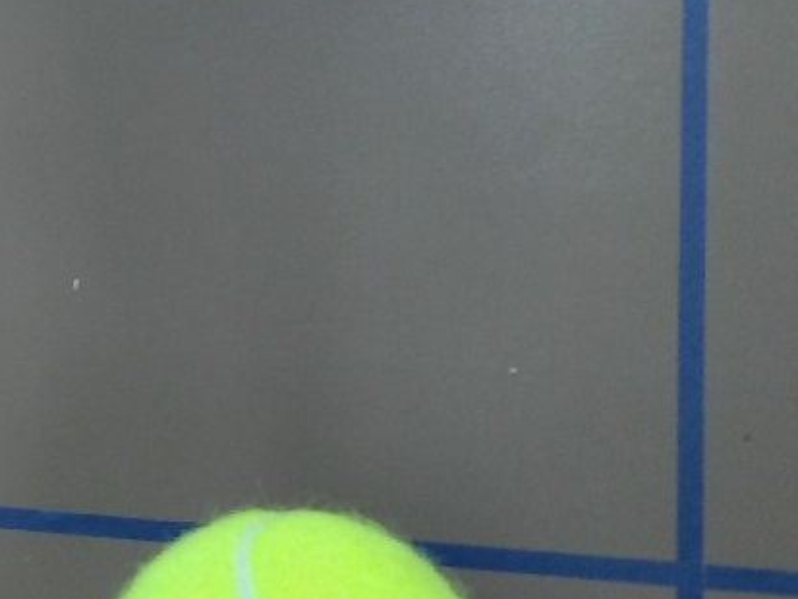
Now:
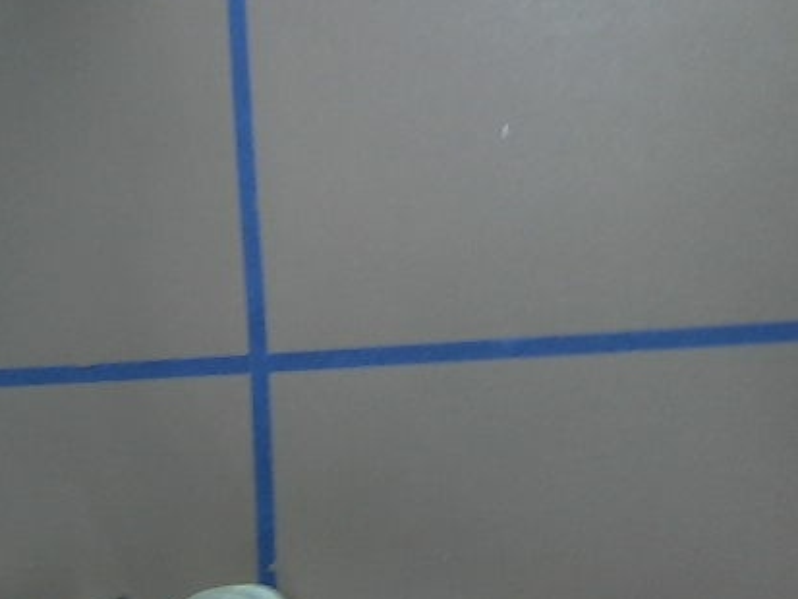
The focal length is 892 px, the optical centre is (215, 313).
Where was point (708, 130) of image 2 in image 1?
[280, 307]
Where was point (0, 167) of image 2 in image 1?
out of view
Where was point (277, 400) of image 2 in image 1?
out of view
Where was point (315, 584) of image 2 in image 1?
out of view
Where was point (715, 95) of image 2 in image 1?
[293, 269]
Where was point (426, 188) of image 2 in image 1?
out of view
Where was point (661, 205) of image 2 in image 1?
[222, 384]
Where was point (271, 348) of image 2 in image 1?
out of view
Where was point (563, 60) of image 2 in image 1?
[144, 211]
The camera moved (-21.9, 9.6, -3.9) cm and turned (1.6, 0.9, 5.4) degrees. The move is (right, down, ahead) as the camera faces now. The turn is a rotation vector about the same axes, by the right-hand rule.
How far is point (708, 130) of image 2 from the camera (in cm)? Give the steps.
Same point in image 1: (280, 307)
Lens distortion: small
With the camera's turn undone = (280, 307) rotated by (-1.6, -0.9, -5.4) degrees = (266, 326)
Parallax in x = 266 - 708 = -442 px
Pixels from centre = 266 - 215 = 51 px
Depth = (focal length * move right - pixels from centre * move ahead) / parallax = (892 * (-21.9) - 51 * (-3.9)) / (-442) = (-19534.8 - (-198.9)) / (-442) = -19335.9 / (-442) = 43.7 cm
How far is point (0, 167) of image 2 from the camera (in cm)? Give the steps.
Same point in image 1: out of view, so can't triangulate
Depth ~ 49.7 cm
